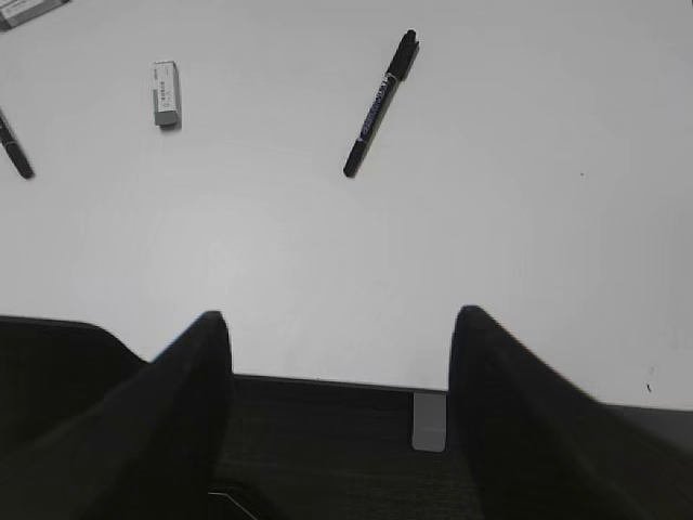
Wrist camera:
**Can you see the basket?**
No.

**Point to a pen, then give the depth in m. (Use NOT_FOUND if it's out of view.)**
(379, 103), 0.385m

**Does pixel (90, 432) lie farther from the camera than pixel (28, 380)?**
No.

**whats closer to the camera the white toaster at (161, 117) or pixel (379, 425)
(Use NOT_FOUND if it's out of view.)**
NOT_FOUND

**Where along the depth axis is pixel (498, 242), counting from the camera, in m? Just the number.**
0.350

